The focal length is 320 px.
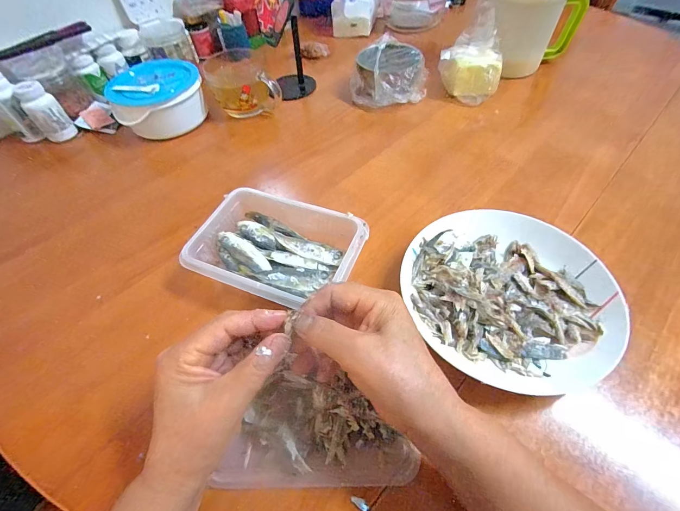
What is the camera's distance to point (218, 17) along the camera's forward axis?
74.5 centimetres

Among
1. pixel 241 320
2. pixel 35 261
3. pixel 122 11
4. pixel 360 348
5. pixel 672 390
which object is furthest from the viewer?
pixel 122 11

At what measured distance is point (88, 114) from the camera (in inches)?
24.29

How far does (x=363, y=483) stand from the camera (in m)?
0.262

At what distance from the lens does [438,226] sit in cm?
38.1

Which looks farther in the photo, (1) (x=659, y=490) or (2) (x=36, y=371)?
(2) (x=36, y=371)

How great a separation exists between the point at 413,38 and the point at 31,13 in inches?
33.16

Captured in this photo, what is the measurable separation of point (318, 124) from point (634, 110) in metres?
0.537

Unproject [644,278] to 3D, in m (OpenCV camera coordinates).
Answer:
(0.334, 0.025, 0.356)

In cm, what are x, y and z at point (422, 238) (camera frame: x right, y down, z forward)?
(9.4, -1.9, 36.9)

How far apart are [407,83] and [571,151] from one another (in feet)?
0.916

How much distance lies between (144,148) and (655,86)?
3.033 feet

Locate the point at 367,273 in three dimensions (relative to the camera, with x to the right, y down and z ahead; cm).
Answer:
(3.2, 2.1, 37.9)

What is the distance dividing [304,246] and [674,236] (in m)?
0.438

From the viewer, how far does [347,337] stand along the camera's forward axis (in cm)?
21.0

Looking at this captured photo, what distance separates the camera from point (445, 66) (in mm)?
565

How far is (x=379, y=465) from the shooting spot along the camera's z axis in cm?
26.6

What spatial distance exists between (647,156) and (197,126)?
0.729m

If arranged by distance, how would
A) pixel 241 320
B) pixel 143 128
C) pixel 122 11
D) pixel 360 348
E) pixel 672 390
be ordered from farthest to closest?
pixel 122 11
pixel 143 128
pixel 672 390
pixel 241 320
pixel 360 348

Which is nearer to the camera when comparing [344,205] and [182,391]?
[182,391]

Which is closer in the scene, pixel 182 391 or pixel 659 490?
pixel 182 391

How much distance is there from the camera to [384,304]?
0.739ft

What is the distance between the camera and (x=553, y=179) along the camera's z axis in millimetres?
460
